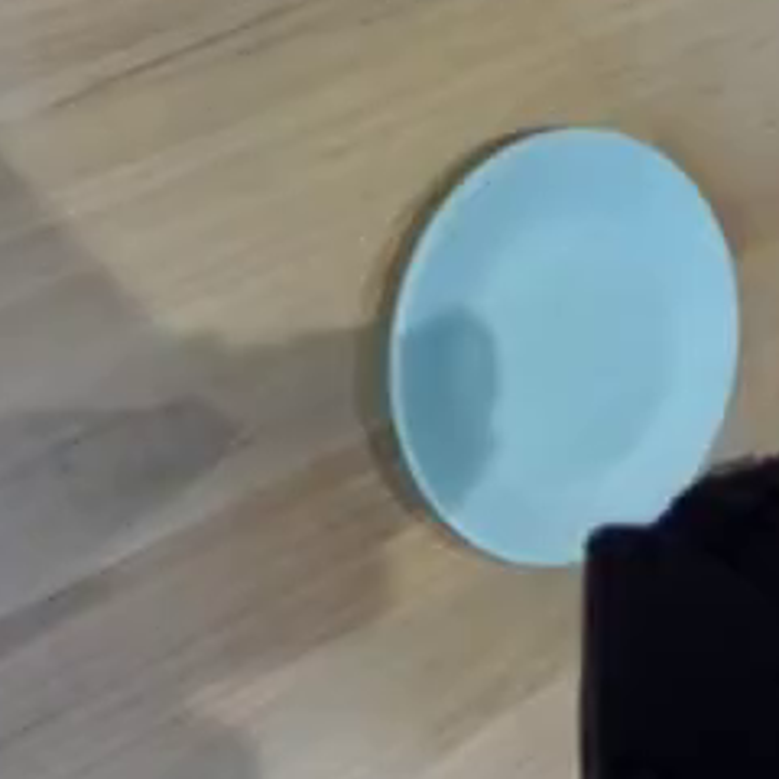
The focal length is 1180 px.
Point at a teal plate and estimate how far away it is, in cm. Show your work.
Pixel: (563, 345)
Opposite edges: (564, 131), (564, 563)
Apparent size = 563 - 131 = 432 px
Real size ≈ 11.4 cm
Distance from the camera = focal length · real size / apparent size = 1180 · 11.4 / 432 = 31.1 cm
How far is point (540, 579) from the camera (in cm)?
32.4
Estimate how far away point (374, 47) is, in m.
0.269
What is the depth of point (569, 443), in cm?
31.6
